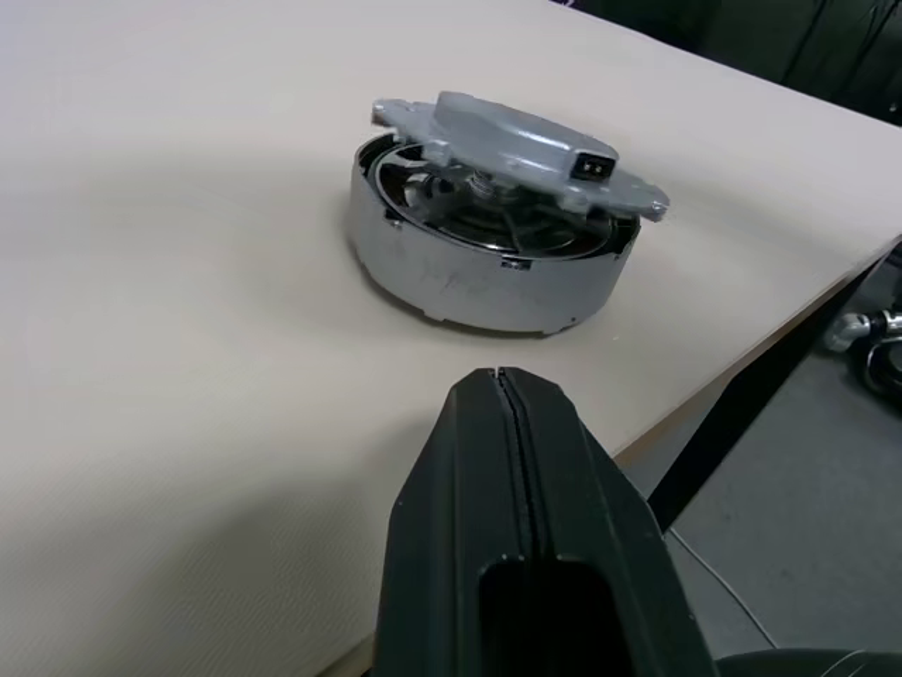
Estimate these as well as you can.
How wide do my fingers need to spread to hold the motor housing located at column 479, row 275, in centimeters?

8.0

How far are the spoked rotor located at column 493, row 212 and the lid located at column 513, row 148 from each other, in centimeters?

1.8

